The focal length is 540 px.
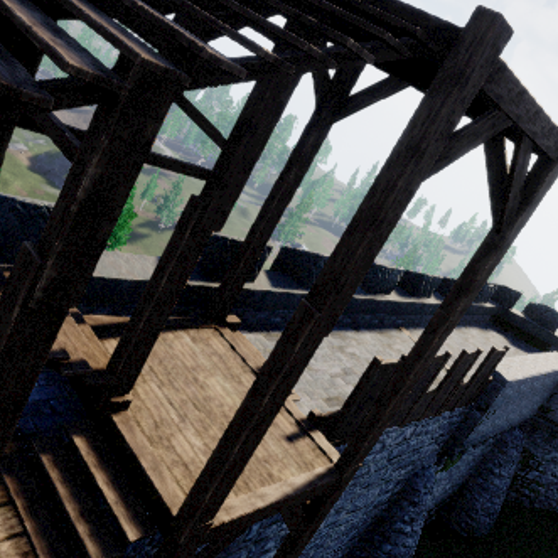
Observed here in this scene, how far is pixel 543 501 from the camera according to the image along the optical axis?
24145 mm

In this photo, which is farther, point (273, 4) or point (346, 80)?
point (346, 80)

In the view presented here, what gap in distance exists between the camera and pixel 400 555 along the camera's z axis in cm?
1644

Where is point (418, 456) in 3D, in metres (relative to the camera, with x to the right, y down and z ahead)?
(4.15, 5.16, 15.36)

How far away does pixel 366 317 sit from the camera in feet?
52.8

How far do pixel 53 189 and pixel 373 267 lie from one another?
261 feet

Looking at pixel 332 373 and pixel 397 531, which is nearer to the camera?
pixel 332 373

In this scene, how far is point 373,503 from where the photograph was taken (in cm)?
1511

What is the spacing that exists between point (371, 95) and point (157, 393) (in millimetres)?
5663

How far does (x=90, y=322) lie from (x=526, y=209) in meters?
6.63

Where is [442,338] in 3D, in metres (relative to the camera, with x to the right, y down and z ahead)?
(2.36, 0.84, 7.43)

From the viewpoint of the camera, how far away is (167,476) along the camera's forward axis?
22.3 feet

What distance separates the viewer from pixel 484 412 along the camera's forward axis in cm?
1566

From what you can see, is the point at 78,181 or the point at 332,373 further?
the point at 332,373

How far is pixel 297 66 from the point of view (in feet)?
12.6

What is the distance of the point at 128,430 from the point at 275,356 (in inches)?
111

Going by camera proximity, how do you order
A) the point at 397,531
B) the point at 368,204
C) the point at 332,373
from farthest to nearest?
the point at 397,531
the point at 332,373
the point at 368,204

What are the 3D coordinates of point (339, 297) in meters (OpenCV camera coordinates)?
(0.61, 0.17, 5.08)

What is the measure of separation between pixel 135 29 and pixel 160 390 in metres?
5.55

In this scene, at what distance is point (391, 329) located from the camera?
17.4 m

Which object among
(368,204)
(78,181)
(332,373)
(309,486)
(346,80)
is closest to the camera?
(78,181)

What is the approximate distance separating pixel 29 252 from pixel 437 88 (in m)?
3.30

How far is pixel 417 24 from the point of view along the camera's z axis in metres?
4.64
